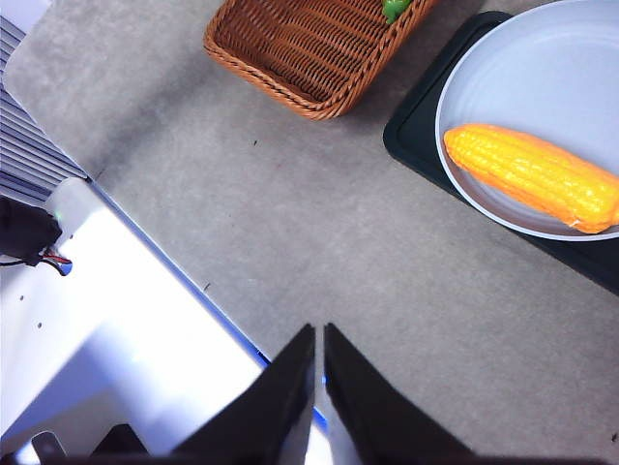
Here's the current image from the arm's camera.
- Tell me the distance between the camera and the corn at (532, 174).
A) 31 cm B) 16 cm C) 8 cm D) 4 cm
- A)
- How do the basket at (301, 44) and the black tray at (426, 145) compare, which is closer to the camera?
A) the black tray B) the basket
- A)
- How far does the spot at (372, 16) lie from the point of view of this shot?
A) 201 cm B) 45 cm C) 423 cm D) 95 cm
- B)
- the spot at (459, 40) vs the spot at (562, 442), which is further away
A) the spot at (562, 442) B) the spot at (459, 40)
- B)
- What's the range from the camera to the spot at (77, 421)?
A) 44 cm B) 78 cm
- A)
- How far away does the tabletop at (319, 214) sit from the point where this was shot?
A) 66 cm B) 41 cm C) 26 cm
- B)
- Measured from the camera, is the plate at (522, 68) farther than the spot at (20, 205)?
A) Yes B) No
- B)
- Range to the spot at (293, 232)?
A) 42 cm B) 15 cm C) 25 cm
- A)
